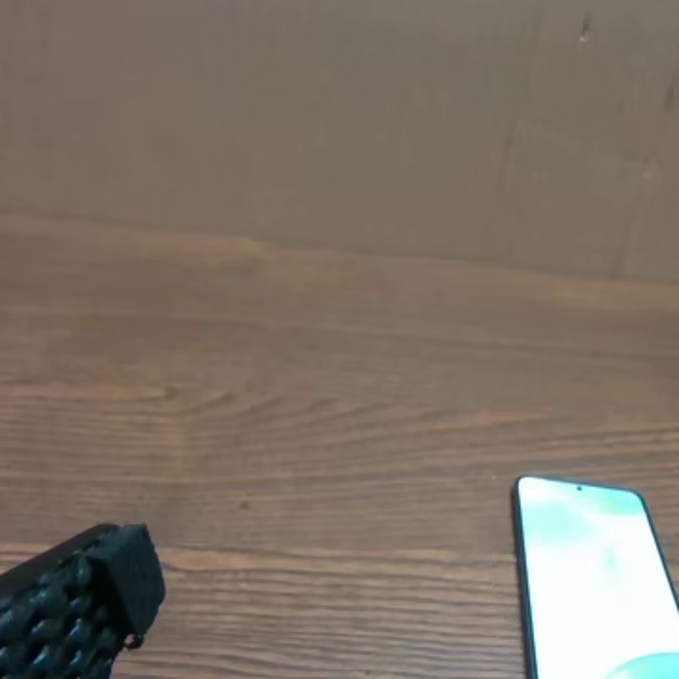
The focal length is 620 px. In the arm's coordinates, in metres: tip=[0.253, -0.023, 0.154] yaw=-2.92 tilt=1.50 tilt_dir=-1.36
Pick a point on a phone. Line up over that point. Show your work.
Phone: at (606, 629)
Spot straight below the gripper: below the picture
Error right in the picture ~ 0.107 m
Error up in the picture ~ 0.107 m
Picture right, in the arm's axes = (cos(yaw), sin(yaw)) = (cos(-2.92), sin(-2.92)) = (-0.976, -0.220)
Picture up, in the arm's axes = (-sin(yaw), cos(yaw)) = (0.220, -0.976)
Move = error right * picture right + error up * picture up = 0.107 * (-0.976, -0.220) + 0.107 * (0.220, -0.976) = (-0.081, -0.128) m
Target = tip + move = (0.253, -0.023) + (-0.081, -0.128) = (0.172, -0.151) m
Distance to move = sqrt((-0.081)**2 + (-0.128)**2) = 0.151 m
Already lined up (within 0.02 m)? 0.151 >= 0.02, so no
